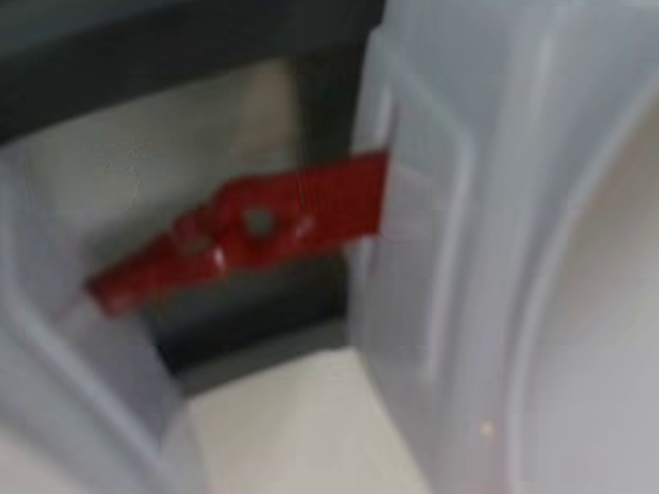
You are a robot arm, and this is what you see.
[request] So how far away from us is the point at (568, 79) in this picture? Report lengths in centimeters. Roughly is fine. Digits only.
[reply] 17
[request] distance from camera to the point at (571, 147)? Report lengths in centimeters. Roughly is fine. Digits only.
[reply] 17
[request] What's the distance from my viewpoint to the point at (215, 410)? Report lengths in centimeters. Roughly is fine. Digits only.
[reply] 28
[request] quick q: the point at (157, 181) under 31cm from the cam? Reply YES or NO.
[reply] YES
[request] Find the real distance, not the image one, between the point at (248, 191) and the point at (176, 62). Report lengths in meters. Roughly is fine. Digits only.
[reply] 0.02
